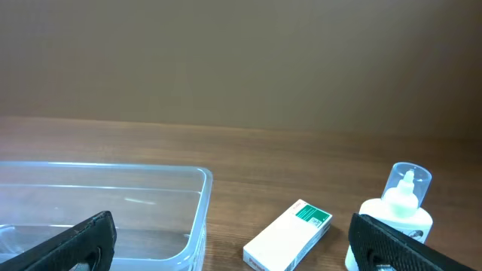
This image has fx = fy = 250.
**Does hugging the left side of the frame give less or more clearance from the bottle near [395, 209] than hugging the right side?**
More

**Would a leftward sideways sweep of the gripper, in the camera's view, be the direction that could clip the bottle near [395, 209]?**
No

